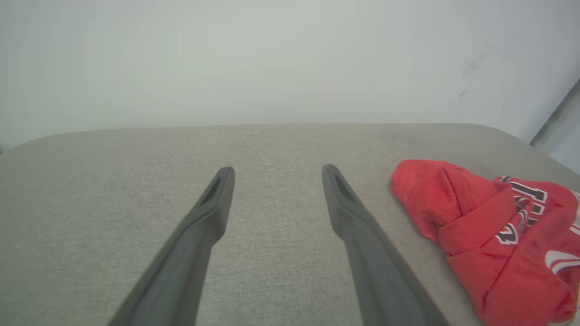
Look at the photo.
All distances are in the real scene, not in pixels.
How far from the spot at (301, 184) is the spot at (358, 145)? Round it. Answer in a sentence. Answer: A string stretched from the spot at (358, 145) to the spot at (301, 184) would measure 0.16 meters.
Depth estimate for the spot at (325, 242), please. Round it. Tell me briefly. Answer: The spot at (325, 242) sits 0.24 meters from the camera.
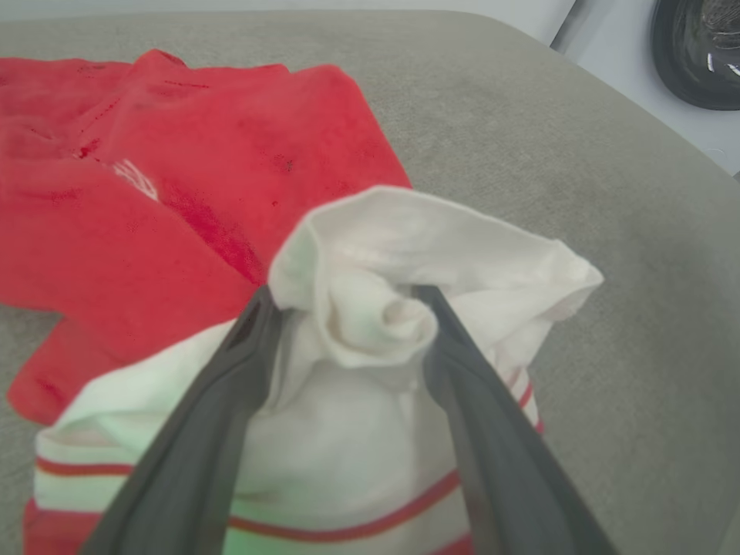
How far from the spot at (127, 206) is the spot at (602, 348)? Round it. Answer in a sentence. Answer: A string stretched from the spot at (602, 348) to the spot at (127, 206) would measure 0.21 meters.
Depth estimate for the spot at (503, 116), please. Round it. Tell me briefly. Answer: The spot at (503, 116) sits 0.28 meters from the camera.
